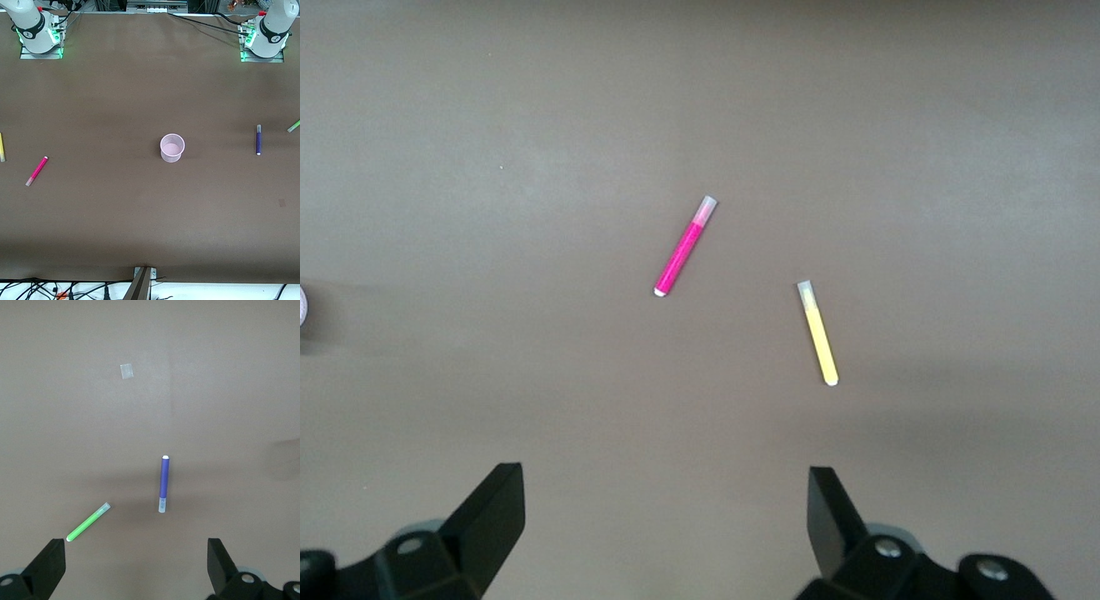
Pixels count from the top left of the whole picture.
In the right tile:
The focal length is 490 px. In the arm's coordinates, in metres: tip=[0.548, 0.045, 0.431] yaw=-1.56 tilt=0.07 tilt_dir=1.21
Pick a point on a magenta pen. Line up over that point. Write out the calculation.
Magenta pen: pixel (684, 246)
Going straight down, the gripper lands at: (715, 318)
Error right in the picture ≈ -0.035 m
Error up in the picture ≈ 0.087 m
Picture right, in the arm's axes = (cos(yaw), sin(yaw)) = (cos(-1.56), sin(-1.56)) = (0.011, -1.000)
Picture up, in the arm's axes = (-sin(yaw), cos(yaw)) = (1.000, 0.011)
Move = error right × picture right + error up × picture up = -0.035 × (0.011, -1.000) + 0.087 × (1.000, 0.011) = (0.087, 0.036) m
Goal = tip + move = (0.548, 0.045) + (0.087, 0.036) = (0.635, 0.081) m
Length of the move = √(0.087² + 0.036²) = 0.094 m
Lined up before the move (within 0.02 m)? 0.094 ≥ 0.02, so no
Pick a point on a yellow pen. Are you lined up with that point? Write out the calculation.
Yellow pen: pixel (819, 331)
Going straight down, the gripper lands at: (715, 318)
Error right in the picture ≈ 0.125 m
Error up in the picture ≈ -0.015 m
Picture right, in the arm's axes = (cos(yaw), sin(yaw)) = (cos(-1.56), sin(-1.56)) = (0.011, -1.000)
Picture up, in the arm's axes = (-sin(yaw), cos(yaw)) = (1.000, 0.011)
Move = error right × picture right + error up × picture up = 0.125 × (0.011, -1.000) + (-0.015) × (1.000, 0.011) = (-0.014, -0.125) m
Goal = tip + move = (0.548, 0.045) + (-0.014, -0.125) = (0.534, -0.080) m
Length of the move = √((-0.014)² + (-0.125)²) = 0.126 m
Lined up (within 0.02 m)? 0.126 ≥ 0.02, so no
